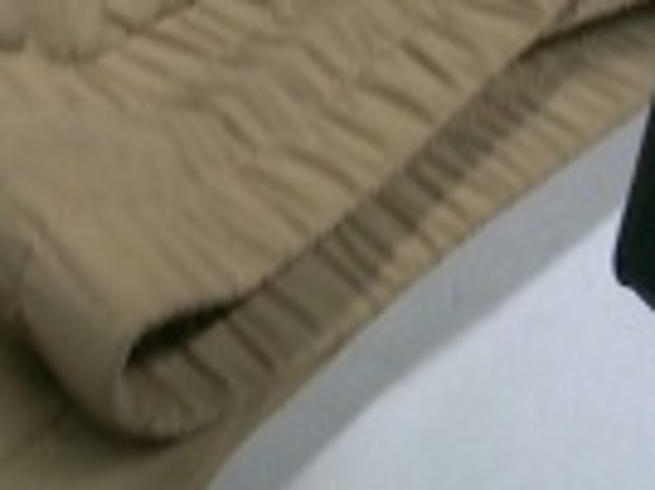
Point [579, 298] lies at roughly 7.2 in from the camera.
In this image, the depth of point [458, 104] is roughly 7.7 in.
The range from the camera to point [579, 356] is 6.9 in.
